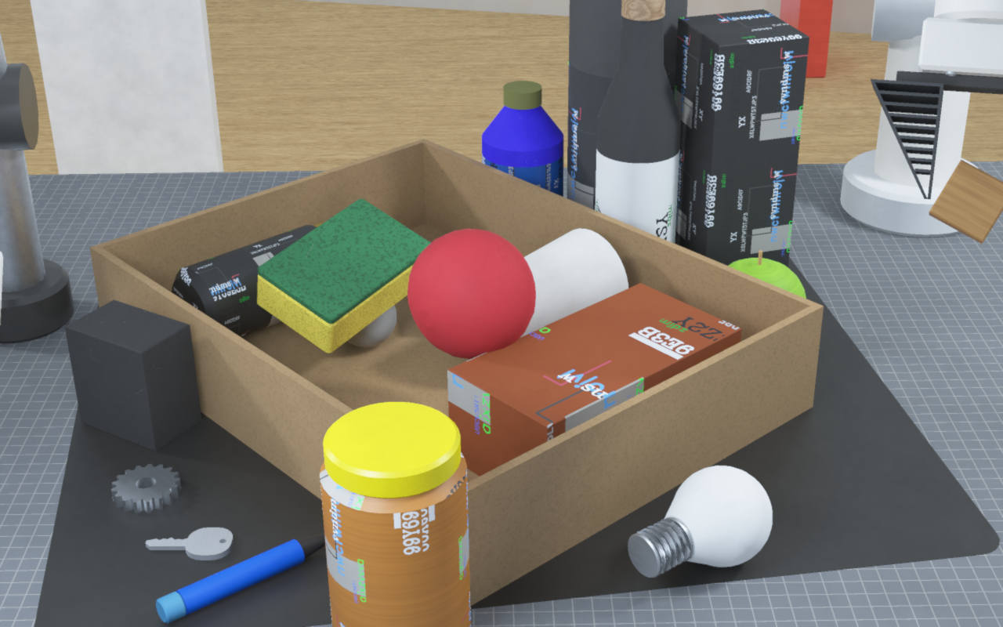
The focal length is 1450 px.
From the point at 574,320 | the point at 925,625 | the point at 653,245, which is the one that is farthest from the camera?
the point at 653,245

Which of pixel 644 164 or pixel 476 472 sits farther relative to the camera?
pixel 644 164

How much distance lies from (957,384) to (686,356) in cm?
22.0

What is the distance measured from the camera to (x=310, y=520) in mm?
852

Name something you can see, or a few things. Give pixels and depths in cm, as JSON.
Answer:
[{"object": "bulb", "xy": [707, 523], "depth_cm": 77.8}, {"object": "marker", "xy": [237, 578], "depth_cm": 78.7}]

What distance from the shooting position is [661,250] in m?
1.009

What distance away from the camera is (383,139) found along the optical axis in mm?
3530

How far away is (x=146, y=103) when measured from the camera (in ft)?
7.101

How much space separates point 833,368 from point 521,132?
0.983 ft

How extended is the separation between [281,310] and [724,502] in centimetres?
34.3

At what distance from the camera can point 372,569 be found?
69.8 cm

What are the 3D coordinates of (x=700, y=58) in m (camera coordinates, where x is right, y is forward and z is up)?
(0.141, 1.030, 0.181)

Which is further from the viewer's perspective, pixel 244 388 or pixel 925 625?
pixel 244 388

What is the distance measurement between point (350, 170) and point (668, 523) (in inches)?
18.47

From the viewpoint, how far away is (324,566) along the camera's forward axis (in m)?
0.814

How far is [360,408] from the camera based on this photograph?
72.5 centimetres

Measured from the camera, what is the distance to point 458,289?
34.08 inches

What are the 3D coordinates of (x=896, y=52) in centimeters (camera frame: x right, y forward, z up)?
(31.4, 115.8, 20.8)
